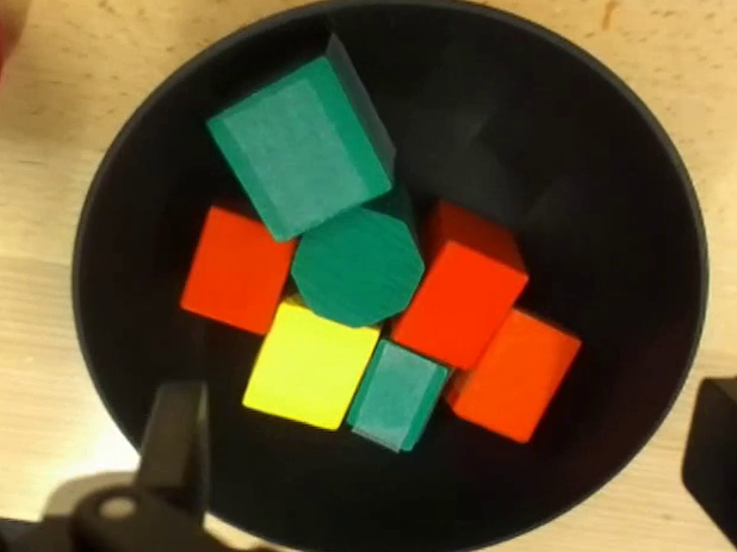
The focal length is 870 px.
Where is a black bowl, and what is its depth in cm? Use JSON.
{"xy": [528, 140], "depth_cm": 27.1}
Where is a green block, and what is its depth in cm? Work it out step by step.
Pixel: (301, 136)
Edge pixels: (272, 83), (346, 208)
Apparent span = sqrt((346 - 272)^2 + (208 - 83)^2) = 145 px
Actual span ≈ 3.8 cm
Distance from the camera = focal length * actual span / apparent span = 870 * 3.8 / 145 = 22.8 cm
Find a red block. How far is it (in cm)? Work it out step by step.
Pixel: (476, 271)
Edge pixels: (431, 356), (489, 222)
Apparent span = sqrt((489 - 431)^2 + (356 - 222)^2) = 146 px
Actual span ≈ 4.7 cm
Distance from the camera = focal length * actual span / apparent span = 870 * 4.7 / 146 = 28.0 cm
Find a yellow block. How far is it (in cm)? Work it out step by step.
Pixel: (317, 351)
Edge pixels: (262, 348), (358, 384)
Apparent span = sqrt((358 - 262)^2 + (384 - 348)^2) = 103 px
Actual span ≈ 3.3 cm
Distance from the camera = focal length * actual span / apparent span = 870 * 3.3 / 103 = 27.9 cm
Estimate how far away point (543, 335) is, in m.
0.272
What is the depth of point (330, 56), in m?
0.223
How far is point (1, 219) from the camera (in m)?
0.302
